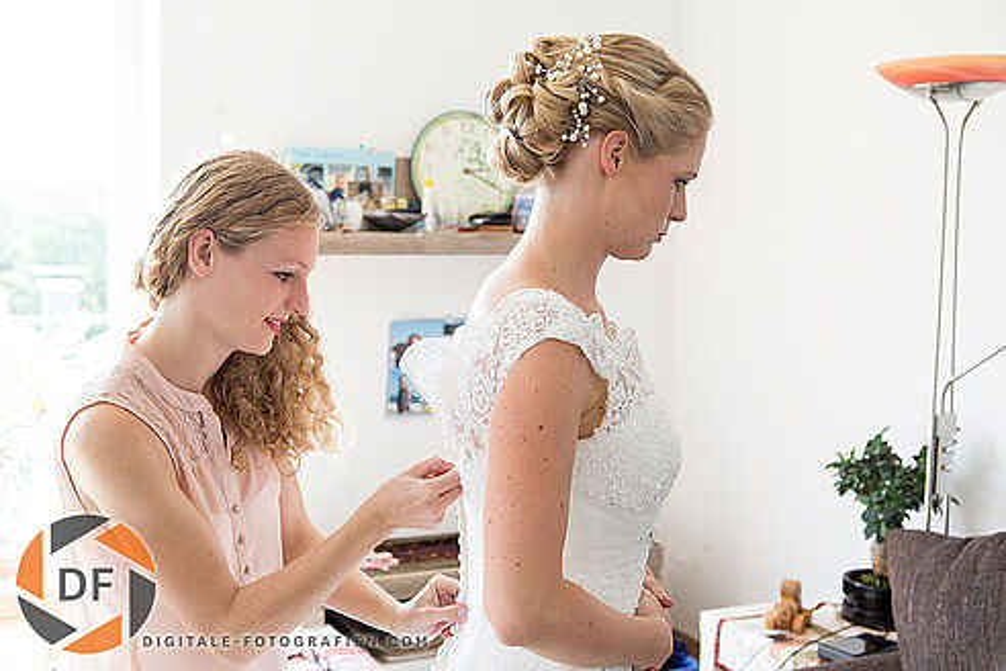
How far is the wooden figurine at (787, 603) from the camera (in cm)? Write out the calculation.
Edges: (789, 578), (789, 633)
Real size ~ 14.4 cm
Size in the image = 633 - 578 = 55 px
Focal length ~ 1200 px
Depth = focal length * real size / size in the image = 1200 * 14.4 / 55 = 314.2 cm
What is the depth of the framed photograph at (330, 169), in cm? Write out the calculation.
Edges: (284, 163), (395, 167)
Real size ~ 33.7 cm
Size in the image = sqrt((395 - 284)**2 + (167 - 163)**2) = 111 px
Depth = focal length * real size / size in the image = 1200 * 33.7 / 111 = 364.3 cm
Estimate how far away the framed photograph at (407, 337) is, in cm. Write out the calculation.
Edges: (424, 318), (424, 414)
Real size ~ 30.3 cm
Size in the image = 414 - 318 = 96 px
Depth = focal length * real size / size in the image = 1200 * 30.3 / 96 = 378.8 cm
